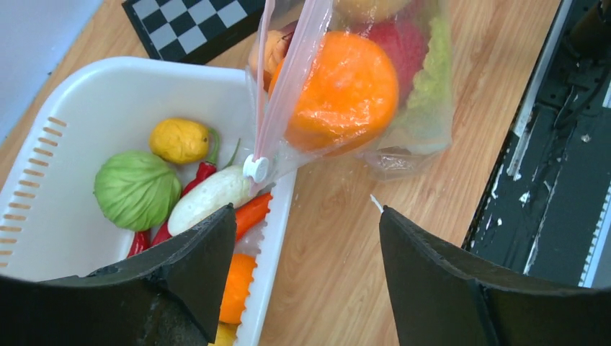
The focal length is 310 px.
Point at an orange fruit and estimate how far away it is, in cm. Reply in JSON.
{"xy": [344, 111], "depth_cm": 17.8}
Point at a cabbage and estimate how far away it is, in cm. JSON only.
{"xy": [136, 185], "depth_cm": 35.5}
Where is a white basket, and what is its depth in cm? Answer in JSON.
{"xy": [100, 113], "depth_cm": 36.3}
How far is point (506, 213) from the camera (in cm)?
37.6
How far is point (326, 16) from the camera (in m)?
0.169
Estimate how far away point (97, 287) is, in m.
0.052
